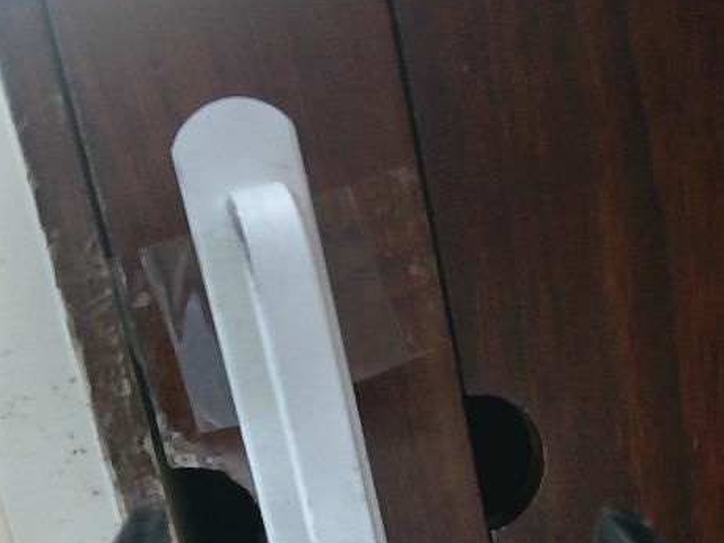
Q: How far should the fingers shift up or down, in the wrist frame, to be in line with the white handle at (x=238, y=161)?
A: 7.4 centimetres up
Q: Align with the white handle at (x=238, y=161): left or right?
A: left
Q: How far does the hand have to reach forward to get level with the white handle at (x=238, y=161)?
A: 2.1 centimetres
